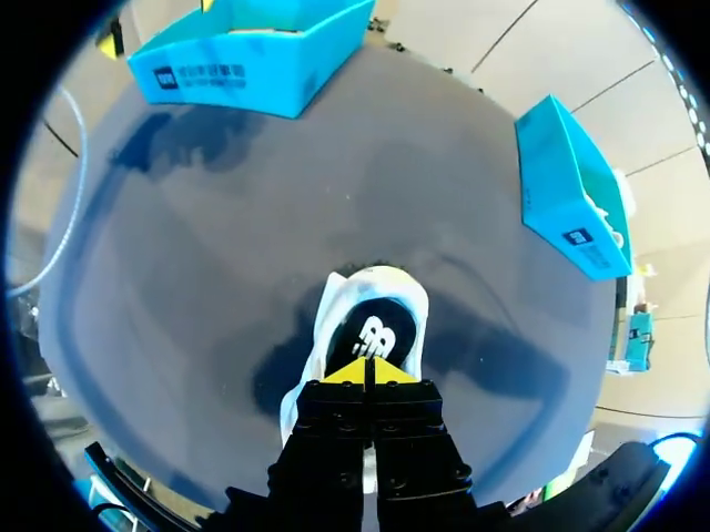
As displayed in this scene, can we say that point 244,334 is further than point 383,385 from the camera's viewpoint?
Yes

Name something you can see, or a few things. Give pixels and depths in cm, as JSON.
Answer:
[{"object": "shoe", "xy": [373, 321], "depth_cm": 17.7}]

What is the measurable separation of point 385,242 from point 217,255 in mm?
200

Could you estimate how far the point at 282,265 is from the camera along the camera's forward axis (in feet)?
0.803

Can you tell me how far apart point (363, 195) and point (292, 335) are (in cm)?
18.5

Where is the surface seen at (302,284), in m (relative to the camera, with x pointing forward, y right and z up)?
(0.248, -0.075, -0.013)

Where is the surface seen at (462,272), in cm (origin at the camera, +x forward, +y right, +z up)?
(30.1, 12.3, 0.1)

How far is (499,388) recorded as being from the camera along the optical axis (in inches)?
11.80

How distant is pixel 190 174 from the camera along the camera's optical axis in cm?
22.3

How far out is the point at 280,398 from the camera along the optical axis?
224 millimetres

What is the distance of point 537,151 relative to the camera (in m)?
0.324

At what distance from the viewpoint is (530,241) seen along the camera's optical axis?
352mm

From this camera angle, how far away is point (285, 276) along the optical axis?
0.244 metres

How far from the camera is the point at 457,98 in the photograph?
0.361 metres

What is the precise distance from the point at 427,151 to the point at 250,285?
307 mm

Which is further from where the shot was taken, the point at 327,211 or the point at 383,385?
the point at 327,211

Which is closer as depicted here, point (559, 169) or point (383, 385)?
point (383, 385)

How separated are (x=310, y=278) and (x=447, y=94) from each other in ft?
1.453
